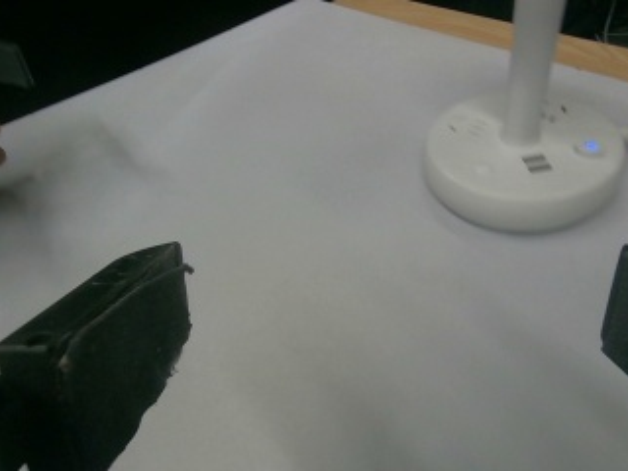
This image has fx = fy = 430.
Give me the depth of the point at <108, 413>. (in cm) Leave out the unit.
6.6
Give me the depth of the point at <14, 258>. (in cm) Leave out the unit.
31.7
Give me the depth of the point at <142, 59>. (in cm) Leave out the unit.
57.7
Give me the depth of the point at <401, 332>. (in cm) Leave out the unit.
21.3
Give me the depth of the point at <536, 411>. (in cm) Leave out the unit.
17.4
